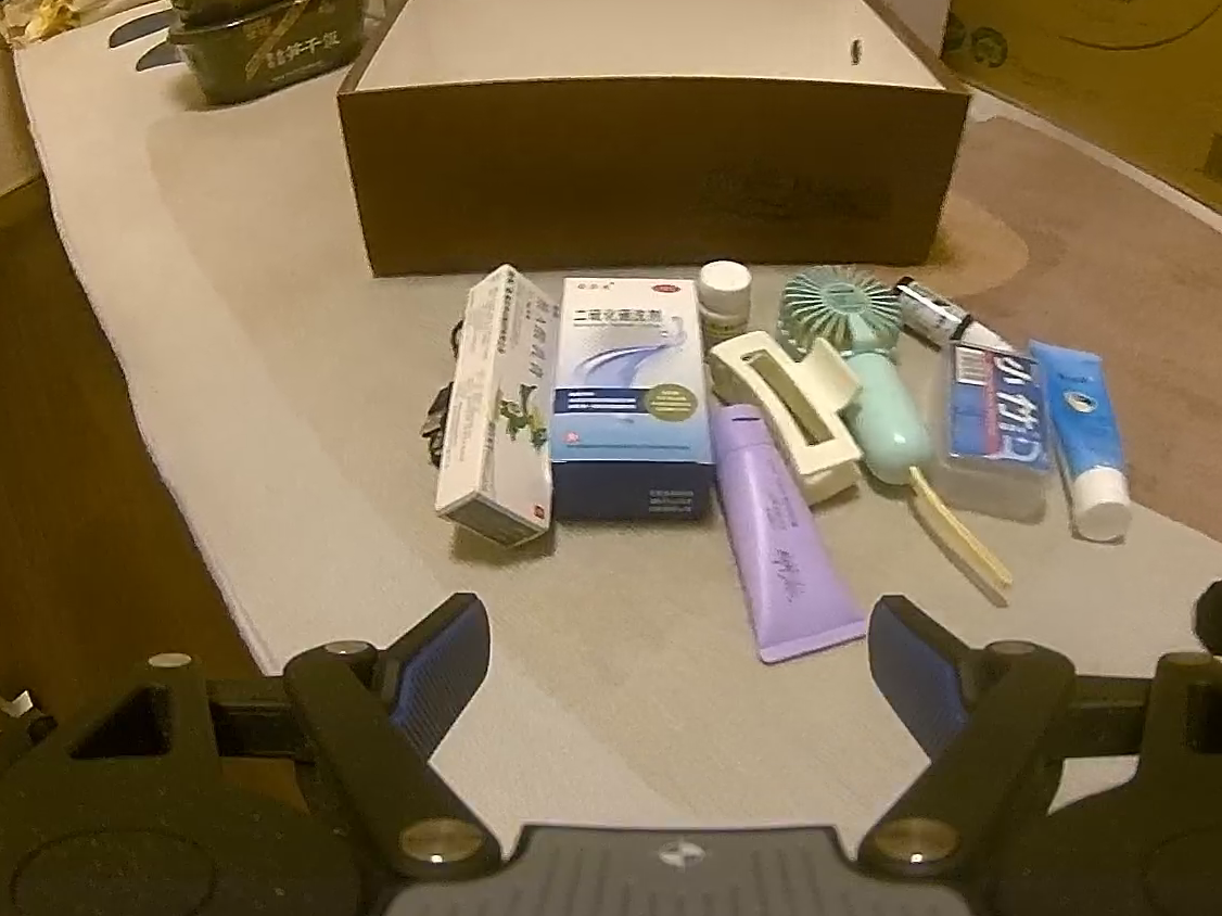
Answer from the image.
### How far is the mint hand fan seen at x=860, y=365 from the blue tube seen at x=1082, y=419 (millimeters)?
Around 125 mm

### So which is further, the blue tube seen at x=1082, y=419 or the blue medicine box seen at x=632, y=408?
The blue tube

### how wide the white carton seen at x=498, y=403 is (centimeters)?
Around 4.4 cm

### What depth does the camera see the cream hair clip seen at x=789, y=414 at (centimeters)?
Around 36.6 cm

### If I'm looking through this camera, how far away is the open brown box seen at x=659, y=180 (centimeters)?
Around 42.2 cm

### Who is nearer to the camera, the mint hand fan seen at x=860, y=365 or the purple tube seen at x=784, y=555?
The purple tube

